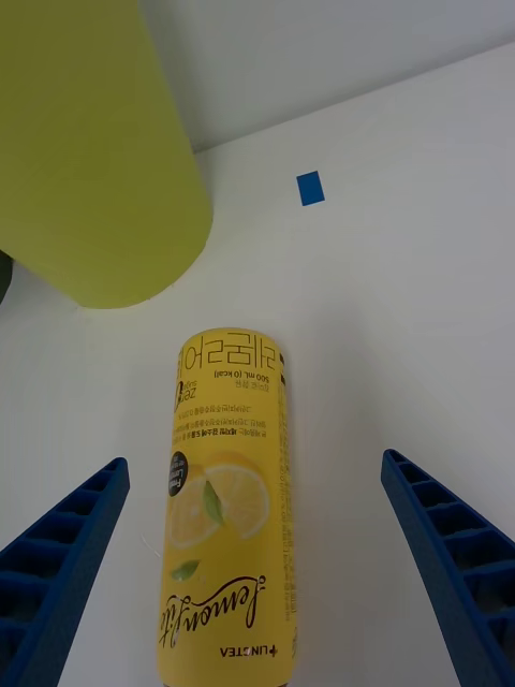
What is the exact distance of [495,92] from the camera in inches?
13.80

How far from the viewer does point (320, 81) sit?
1.249 ft

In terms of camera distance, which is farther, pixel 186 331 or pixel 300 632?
pixel 186 331

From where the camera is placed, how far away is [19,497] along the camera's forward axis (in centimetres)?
29.3

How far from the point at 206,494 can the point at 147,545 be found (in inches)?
3.58

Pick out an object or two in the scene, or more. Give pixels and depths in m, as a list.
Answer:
- bottle (226, 503): 0.189 m

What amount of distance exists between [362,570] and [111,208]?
0.26 metres

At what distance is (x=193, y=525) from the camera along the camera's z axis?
18.7cm

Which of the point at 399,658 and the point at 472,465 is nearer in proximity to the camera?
the point at 399,658

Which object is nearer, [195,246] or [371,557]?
[371,557]

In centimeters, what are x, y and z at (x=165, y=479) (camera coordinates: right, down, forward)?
(-5.6, 8.5, 26.9)

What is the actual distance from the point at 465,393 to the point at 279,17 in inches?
12.62

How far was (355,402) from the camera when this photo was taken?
10.16 inches

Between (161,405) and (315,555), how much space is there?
14.1 centimetres

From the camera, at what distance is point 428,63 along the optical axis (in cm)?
38.1

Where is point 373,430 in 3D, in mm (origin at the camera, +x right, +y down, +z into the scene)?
(71, 49, 247)

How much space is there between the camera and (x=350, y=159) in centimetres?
36.1

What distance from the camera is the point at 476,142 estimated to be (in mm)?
330
